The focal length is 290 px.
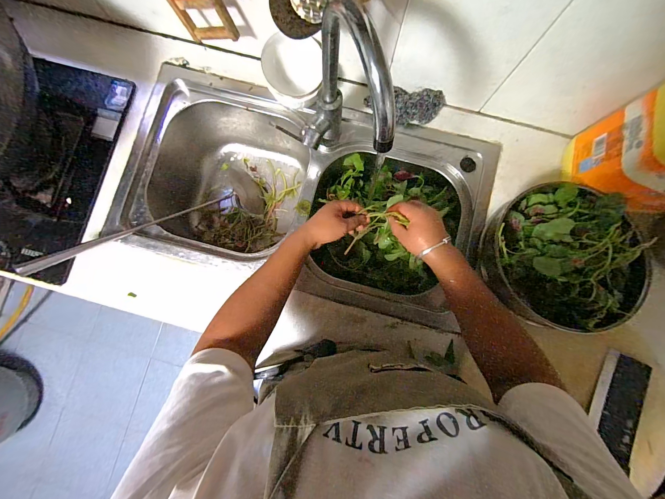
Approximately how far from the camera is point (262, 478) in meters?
0.20

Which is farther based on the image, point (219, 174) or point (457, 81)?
point (219, 174)

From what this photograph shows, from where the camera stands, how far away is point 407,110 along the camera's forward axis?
568 mm

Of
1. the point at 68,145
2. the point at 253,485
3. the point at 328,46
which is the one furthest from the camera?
the point at 68,145

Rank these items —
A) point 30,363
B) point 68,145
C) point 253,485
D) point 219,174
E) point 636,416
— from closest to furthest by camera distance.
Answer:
point 253,485 < point 636,416 < point 68,145 < point 219,174 < point 30,363

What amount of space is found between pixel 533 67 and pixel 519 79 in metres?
0.03

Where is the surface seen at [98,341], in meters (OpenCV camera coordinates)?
(-1.049, 0.412, 1.295)

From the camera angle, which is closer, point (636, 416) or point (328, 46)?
point (328, 46)

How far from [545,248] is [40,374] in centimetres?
187.3

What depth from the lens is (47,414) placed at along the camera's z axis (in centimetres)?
123.5

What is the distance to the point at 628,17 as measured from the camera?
36.6 centimetres

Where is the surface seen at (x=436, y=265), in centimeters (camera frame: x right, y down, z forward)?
(15.5, 2.4, 43.1)

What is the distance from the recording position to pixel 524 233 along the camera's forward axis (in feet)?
1.68

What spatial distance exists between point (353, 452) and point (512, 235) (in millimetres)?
476

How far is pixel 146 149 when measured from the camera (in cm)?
59.6

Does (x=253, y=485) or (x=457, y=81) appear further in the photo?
(x=457, y=81)

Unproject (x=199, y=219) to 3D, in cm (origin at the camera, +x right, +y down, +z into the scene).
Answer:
(-34.2, -7.6, 74.3)

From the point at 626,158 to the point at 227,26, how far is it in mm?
664

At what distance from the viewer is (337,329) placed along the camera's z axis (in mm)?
549

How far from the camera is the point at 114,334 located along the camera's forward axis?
1308 mm

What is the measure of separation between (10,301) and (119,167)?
4.238 ft

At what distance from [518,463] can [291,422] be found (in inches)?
6.58

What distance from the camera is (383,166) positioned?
0.65m
